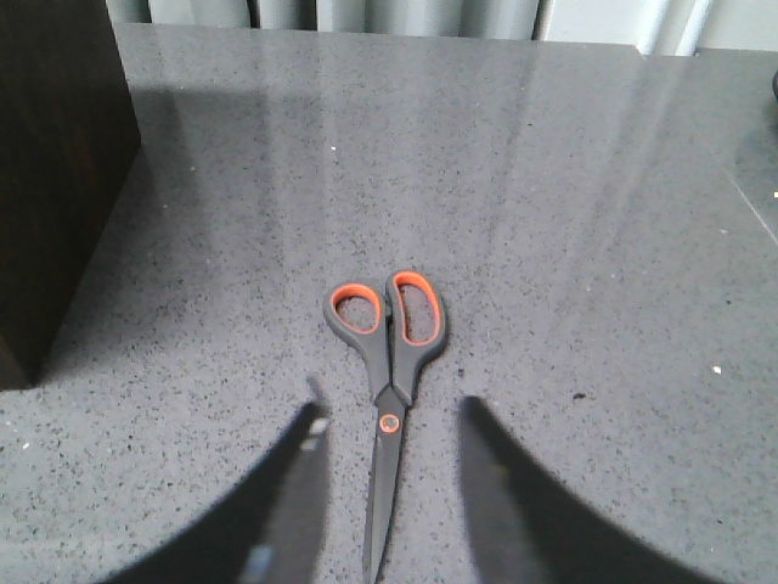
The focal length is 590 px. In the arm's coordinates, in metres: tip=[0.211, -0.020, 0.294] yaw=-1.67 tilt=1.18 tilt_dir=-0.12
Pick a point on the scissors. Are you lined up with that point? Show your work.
Scissors: at (395, 358)
Where the gripper would land if lowered vertically: below the image
Offset right in the image ~ 0.008 m
Offset up in the image ~ 0.159 m
Image right, in the arm's axes = (cos(yaw), sin(yaw)) = (cos(-1.67), sin(-1.67)) = (-0.099, -0.995)
Image up, in the arm's axes = (-sin(yaw), cos(yaw)) = (0.995, -0.099)
Move = offset right * image right + offset up * image up = 0.008 * (-0.099, -0.995) + 0.159 * (0.995, -0.099) = (0.157, -0.024) m
Target = tip + move = (0.211, -0.020) + (0.157, -0.024) = (0.368, -0.044) m
Length of the move = sqrt(0.157**2 + (-0.024)**2) = 0.159 m
Lined up (within 0.02 m)? 0.159 >= 0.02, so no
